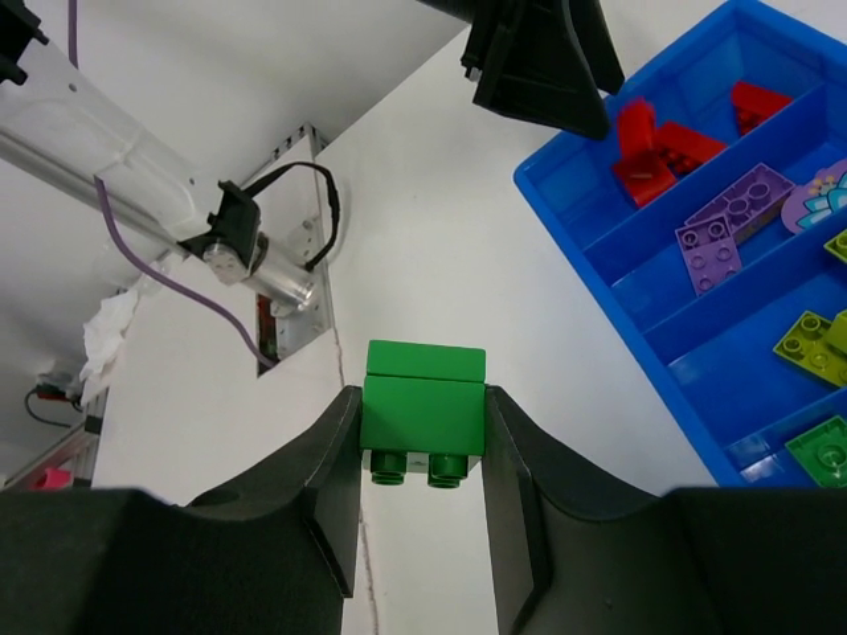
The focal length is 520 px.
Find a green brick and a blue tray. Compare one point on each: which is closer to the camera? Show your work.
Green brick: at (389, 357), depth: about 13.7 cm
Blue tray: at (739, 402), depth: about 32.8 cm
Compare the depths: 13.7 < 32.8
Closer: green brick
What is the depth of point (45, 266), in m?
1.021
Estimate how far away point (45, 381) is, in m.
1.234
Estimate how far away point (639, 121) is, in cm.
39.1
